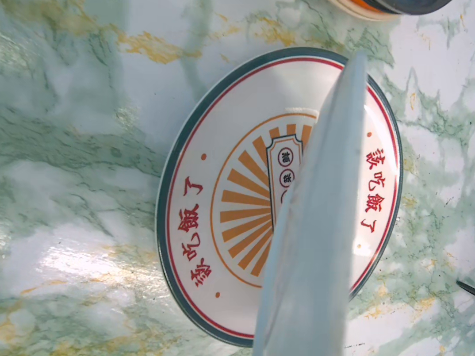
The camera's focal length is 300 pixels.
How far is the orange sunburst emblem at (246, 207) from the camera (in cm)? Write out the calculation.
Actual size ≈ 9.2 cm
Edge pixels: (226, 267), (278, 116)
Apparent size = sqrt((278 - 226)^2 + (267 - 116)^2) = 160 px
Depth = focal length * actual size / apparent size = 300 * 9.2 / 160 = 17.2 cm
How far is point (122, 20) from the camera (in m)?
0.134
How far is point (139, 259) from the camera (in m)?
0.167
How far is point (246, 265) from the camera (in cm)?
19.4
